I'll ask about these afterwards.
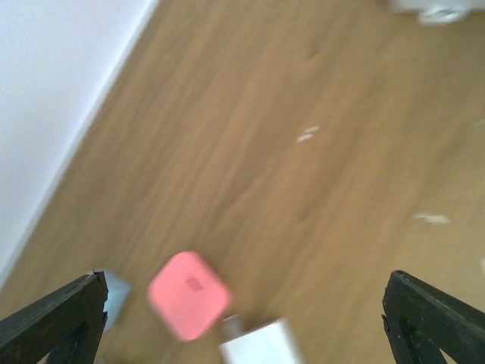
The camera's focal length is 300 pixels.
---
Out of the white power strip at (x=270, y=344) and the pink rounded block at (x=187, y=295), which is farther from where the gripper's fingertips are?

pink rounded block

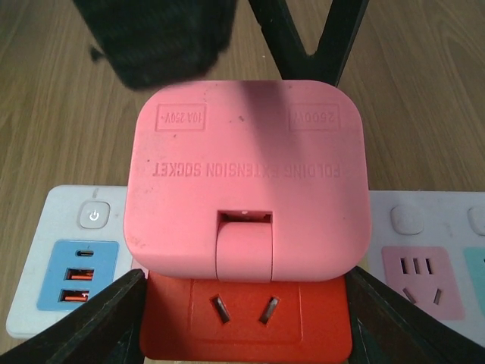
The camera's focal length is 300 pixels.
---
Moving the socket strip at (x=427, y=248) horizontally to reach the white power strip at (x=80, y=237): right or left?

left

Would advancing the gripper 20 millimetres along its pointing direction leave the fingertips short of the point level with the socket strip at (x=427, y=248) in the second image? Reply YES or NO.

YES

